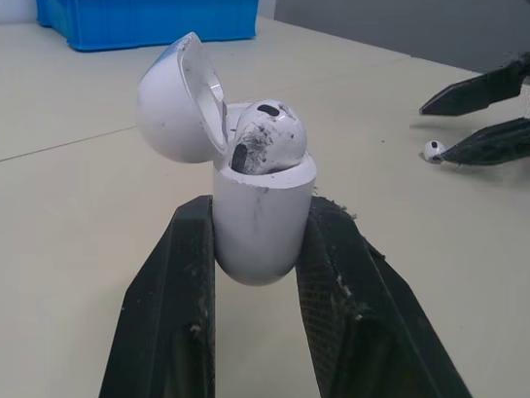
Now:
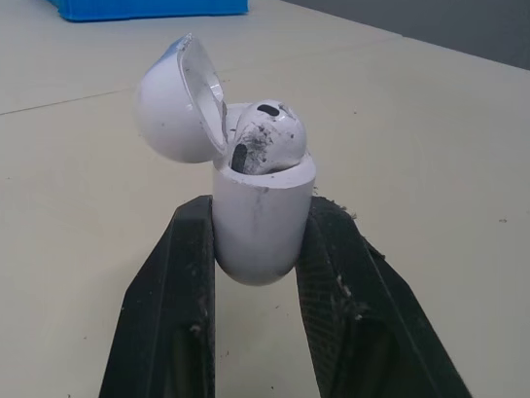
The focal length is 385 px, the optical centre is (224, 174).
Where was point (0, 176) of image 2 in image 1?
[20, 226]
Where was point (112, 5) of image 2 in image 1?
[121, 33]
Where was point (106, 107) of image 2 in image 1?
[124, 143]
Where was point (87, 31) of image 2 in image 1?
[96, 61]
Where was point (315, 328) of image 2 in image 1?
on the gripper
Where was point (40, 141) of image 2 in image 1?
[59, 184]
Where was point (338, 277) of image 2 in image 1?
on the gripper
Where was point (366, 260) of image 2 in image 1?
on the gripper
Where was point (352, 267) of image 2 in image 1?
on the gripper
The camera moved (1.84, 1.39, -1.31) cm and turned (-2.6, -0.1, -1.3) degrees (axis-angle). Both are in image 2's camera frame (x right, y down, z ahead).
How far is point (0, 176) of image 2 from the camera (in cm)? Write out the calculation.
Match in image 1: (20, 226)
Lens distortion: small
Without the rotation = (20, 226) rotated by (2.6, 0.1, 1.3) degrees = (21, 204)
Disparity in y = 204 - 176 = 28 px
Pixels from centre = 204 - 174 = 30 px
Depth = (focal length × move down - pixels from centre × move ahead) / disparity = (385 × 1.39 - 30 × (-1.31)) / 28 = (535.15 - (-39.3)) / 28 = 574.45 / 28 = 20.5 cm
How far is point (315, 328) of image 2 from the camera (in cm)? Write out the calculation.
Match in image 1: it moves with the camera, so can't triangulate
Depth by eye ≈ 7.0 cm
